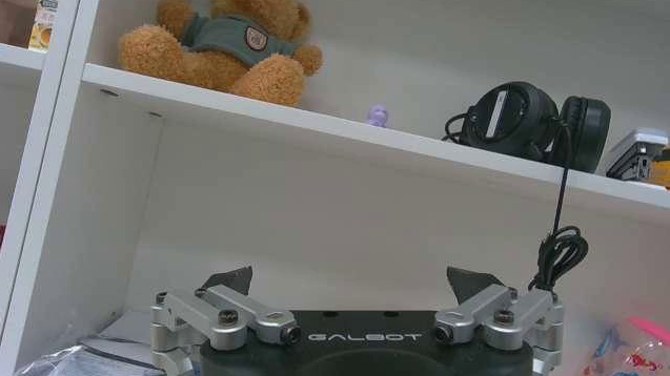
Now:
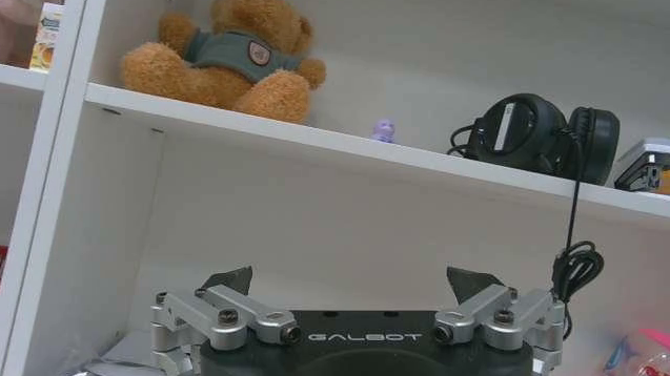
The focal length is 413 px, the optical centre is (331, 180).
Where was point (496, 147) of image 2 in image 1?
[488, 134]
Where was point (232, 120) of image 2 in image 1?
[227, 102]
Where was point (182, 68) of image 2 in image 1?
[178, 51]
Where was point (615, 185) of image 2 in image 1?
[607, 174]
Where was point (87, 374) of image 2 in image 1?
[82, 347]
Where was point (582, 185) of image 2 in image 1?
[570, 172]
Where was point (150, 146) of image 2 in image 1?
[148, 129]
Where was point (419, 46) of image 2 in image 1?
[416, 35]
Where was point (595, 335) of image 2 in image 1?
[585, 324]
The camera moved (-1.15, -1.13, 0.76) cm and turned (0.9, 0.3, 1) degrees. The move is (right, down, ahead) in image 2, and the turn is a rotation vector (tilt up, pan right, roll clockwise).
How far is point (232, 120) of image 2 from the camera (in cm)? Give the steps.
Same point in image 1: (227, 102)
Lens distortion: small
Without the rotation = (227, 102) rotated by (-0.9, -0.3, -1) degrees = (224, 110)
Parallax in y = 110 − 120 = -10 px
Pixels from centre = 110 − 180 = -70 px
Depth = (focal length × move down − pixels from centre × move ahead) / parallax = (413 × (-1.13) − (-70) × 0.76) / (-10) = (-466.69 − (-53.2)) / (-10) = -413.49 / (-10) = 41.3 cm
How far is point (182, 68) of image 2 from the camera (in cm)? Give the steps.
Same point in image 1: (178, 51)
Lens distortion: small
Without the rotation = (178, 51) rotated by (-0.9, -0.3, -1) degrees = (174, 61)
Parallax in x = 174 − 182 = -8 px, too small to triangulate
Depth ≈ 43.6 cm
